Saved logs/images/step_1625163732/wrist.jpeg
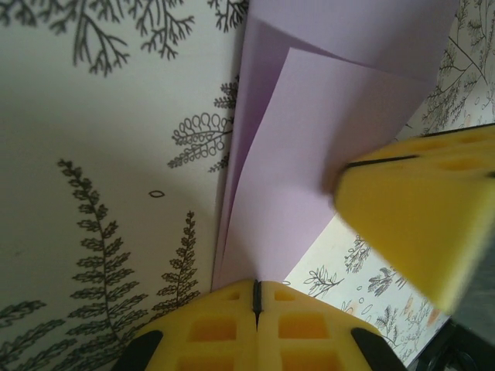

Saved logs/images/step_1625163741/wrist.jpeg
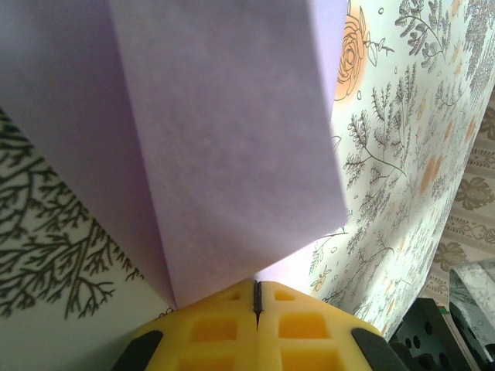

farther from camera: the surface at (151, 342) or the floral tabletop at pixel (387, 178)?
The floral tabletop at pixel (387, 178).

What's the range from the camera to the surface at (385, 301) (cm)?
Approx. 30.1 cm.

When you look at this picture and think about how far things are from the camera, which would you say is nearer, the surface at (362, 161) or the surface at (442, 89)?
The surface at (362, 161).

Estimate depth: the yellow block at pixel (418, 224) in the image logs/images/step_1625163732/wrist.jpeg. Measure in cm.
Approx. 7.3 cm.

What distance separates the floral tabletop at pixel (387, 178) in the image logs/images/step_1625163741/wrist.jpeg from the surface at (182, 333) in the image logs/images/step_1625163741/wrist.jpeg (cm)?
Approx. 15.2 cm.

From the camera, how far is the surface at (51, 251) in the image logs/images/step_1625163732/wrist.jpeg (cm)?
Approx. 5.4 cm.

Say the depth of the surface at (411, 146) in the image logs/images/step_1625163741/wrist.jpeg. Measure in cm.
Approx. 19.9 cm.

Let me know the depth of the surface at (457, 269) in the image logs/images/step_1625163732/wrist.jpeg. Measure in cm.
Approx. 6.8 cm.

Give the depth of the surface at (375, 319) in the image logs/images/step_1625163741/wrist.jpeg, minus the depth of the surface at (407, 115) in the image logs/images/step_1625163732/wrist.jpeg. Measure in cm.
16.4 cm.

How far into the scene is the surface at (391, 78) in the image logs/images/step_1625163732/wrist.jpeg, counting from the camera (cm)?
Approx. 10.7 cm.

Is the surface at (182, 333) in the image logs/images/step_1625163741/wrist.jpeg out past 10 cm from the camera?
No.

